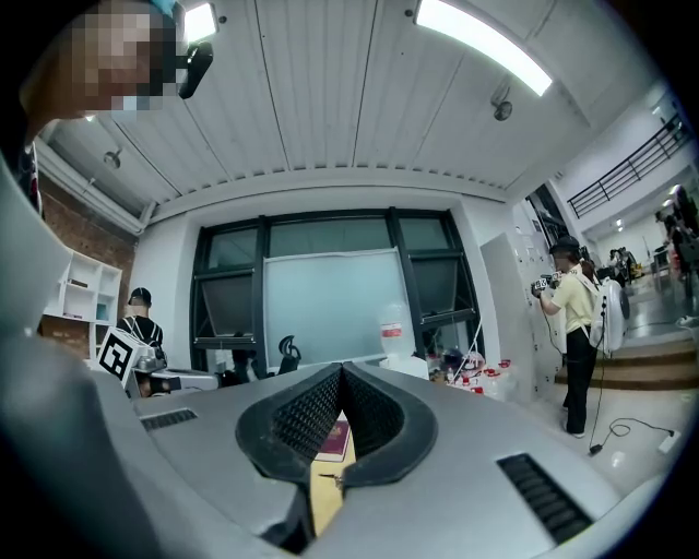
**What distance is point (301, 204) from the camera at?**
1.78 m

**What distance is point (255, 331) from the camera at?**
1.51 m

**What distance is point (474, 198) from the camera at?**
1.91 m

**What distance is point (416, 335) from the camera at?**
1.65 m

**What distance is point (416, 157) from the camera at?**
1.56 m

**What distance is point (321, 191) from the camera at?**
1.66 m

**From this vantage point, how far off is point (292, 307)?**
1.69 m

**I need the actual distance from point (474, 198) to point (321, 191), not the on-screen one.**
2.14 m

